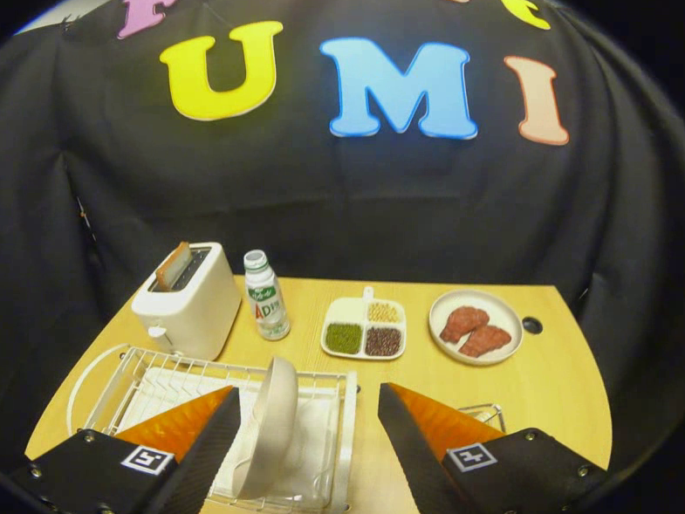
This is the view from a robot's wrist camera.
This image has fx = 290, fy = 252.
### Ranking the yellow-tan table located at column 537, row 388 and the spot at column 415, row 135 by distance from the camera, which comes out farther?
spot at column 415, row 135

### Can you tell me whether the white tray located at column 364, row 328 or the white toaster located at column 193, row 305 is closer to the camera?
white toaster

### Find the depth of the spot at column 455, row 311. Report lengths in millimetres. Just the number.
518

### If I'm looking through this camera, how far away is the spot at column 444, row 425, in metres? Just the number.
0.093

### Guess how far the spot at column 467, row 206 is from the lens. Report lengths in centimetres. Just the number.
63.1

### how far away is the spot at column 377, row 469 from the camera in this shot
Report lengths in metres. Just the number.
0.270

